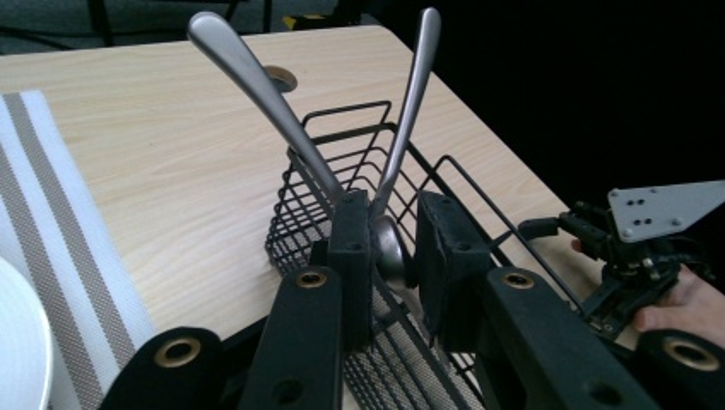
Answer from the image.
How far does the camera sit from the surface at (619, 381)? Reply in plain English.
Around 4.8 centimeters.
What's farther from the viewpoint: the surface at (96, 274) or the surface at (291, 84)? Reply in plain English.
The surface at (291, 84), I'd say.
Which is closer to where the photo was taken from, the surface at (253, 111) or the surface at (24, 219)? Reply in plain English.
It looks like the surface at (24, 219) is nearer.
distance from camera to the surface at (127, 128)? Reply in plain English.
It's 32.8 centimeters away.
Estimate the real-world distance between the surface at (127, 128) and the surface at (619, 381). Reply in plain English.
Roughly 38.2 centimeters.
